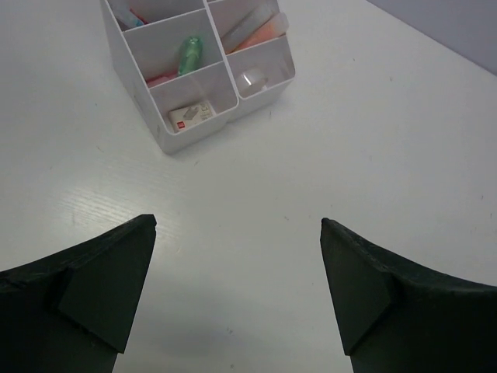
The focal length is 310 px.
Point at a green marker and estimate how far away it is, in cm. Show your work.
Pixel: (192, 46)
Opposite edges: (181, 55), (200, 58)
Apparent size = sqrt((200 - 181)^2 + (58 - 55)^2) = 19 px
Actual size: about 2.2 cm
Depth = focal length * actual size / apparent size = 310 * 2.2 / 19 = 35.9 cm
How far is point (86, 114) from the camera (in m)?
0.36
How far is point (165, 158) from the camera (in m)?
0.39
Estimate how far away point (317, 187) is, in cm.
44.7
